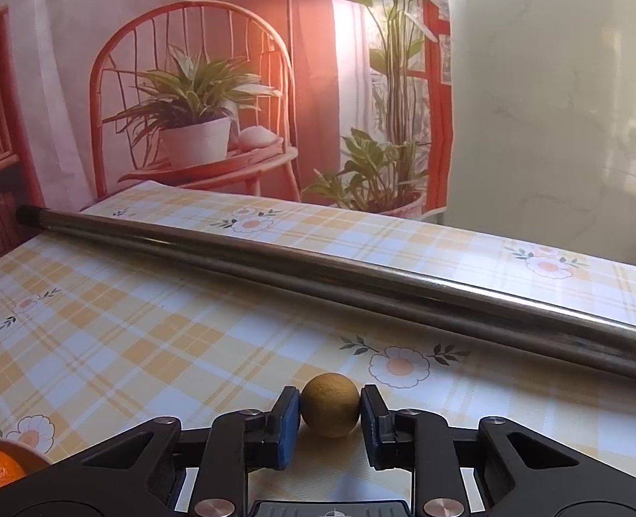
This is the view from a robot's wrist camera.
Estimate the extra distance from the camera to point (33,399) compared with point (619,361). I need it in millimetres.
29

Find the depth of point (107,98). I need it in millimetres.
586

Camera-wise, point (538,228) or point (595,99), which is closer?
point (595,99)

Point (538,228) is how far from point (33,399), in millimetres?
1336

